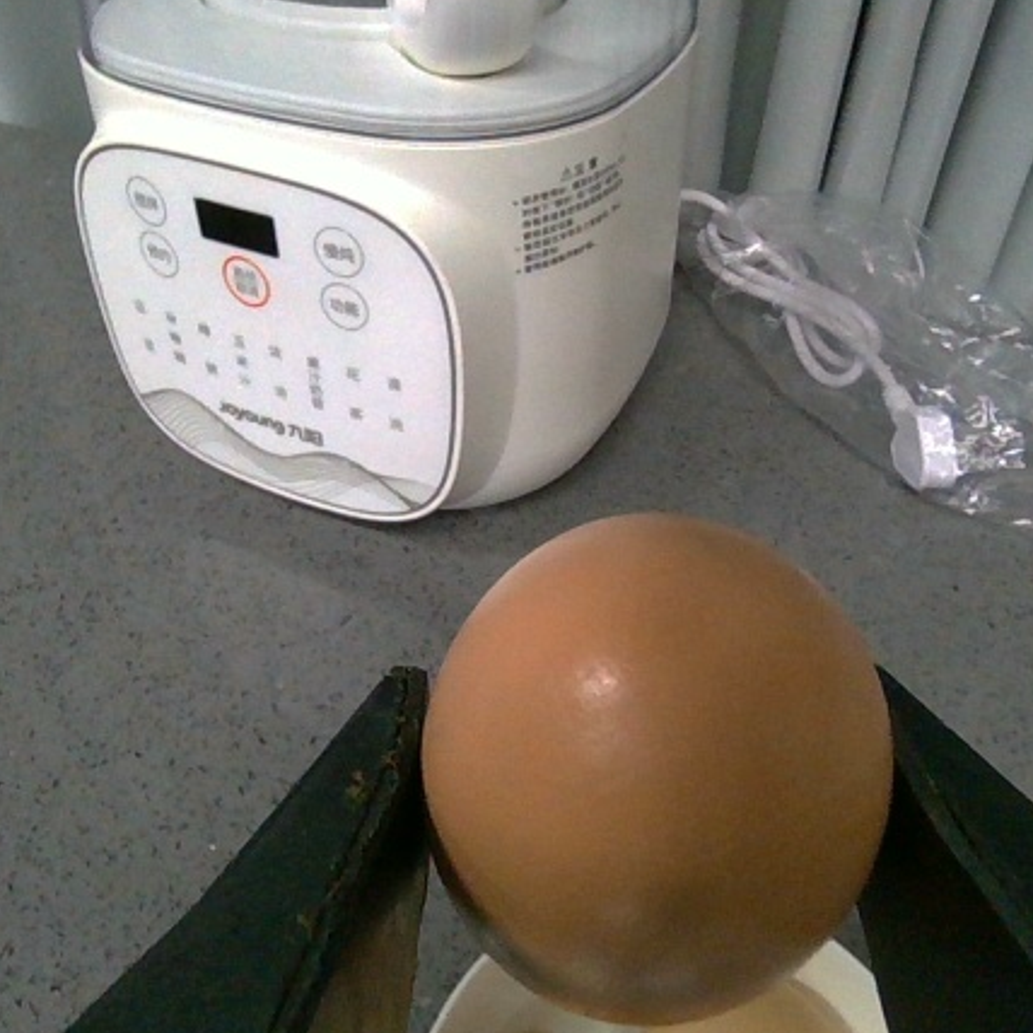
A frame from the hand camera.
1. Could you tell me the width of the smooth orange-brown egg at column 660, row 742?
approx. 0.041 m
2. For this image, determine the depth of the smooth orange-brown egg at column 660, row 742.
approx. 0.072 m
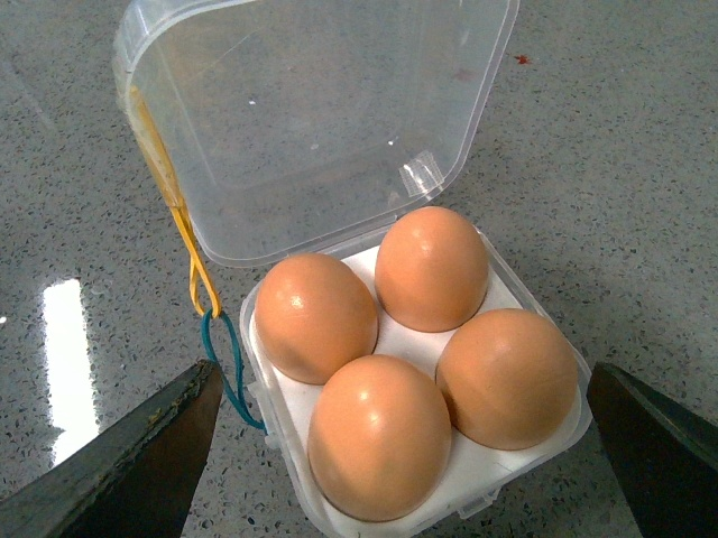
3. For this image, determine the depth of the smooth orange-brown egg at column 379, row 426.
approx. 0.112 m
